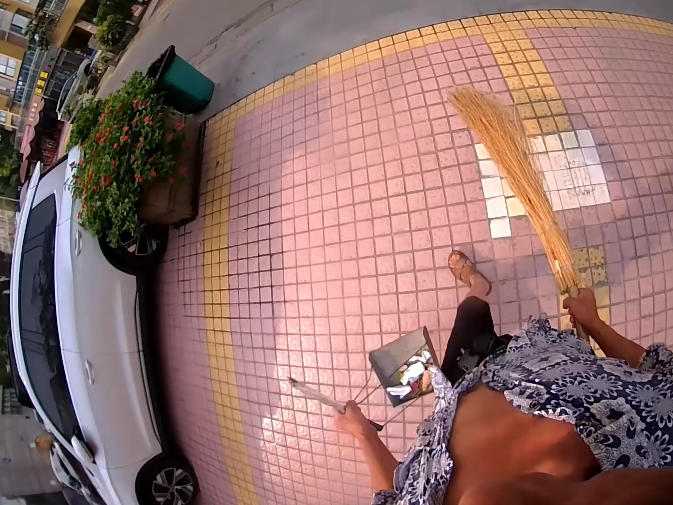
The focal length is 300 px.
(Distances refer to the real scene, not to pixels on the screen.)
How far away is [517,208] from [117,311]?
118.10 inches

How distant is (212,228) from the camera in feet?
7.47

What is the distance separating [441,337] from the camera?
1402mm

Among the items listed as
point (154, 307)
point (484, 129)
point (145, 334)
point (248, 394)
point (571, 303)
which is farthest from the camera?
point (154, 307)

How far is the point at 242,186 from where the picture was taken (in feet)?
7.08

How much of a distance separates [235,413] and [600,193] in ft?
9.43

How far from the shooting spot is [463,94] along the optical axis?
1.05 meters

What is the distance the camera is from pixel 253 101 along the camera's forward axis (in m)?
2.29

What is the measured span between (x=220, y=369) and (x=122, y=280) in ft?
3.76

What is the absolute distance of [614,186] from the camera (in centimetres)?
102.2

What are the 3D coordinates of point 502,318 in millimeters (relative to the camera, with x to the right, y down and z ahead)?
(805, 326, 1265)

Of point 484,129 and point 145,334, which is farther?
point 145,334

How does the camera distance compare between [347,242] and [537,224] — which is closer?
[537,224]

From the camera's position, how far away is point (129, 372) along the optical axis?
6.648 feet

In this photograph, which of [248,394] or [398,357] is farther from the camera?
[248,394]

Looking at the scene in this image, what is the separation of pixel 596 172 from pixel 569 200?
25.3cm

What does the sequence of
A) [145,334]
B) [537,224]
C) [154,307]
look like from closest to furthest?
1. [537,224]
2. [145,334]
3. [154,307]

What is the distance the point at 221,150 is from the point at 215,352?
1696mm

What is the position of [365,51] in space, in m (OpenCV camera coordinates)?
(0.200, -1.478, 1.818)

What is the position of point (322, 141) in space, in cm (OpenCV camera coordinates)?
(-9.2, -72.1, 185.4)

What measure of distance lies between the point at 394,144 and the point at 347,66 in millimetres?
832

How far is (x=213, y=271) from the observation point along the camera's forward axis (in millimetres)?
2206

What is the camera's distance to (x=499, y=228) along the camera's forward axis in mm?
1317
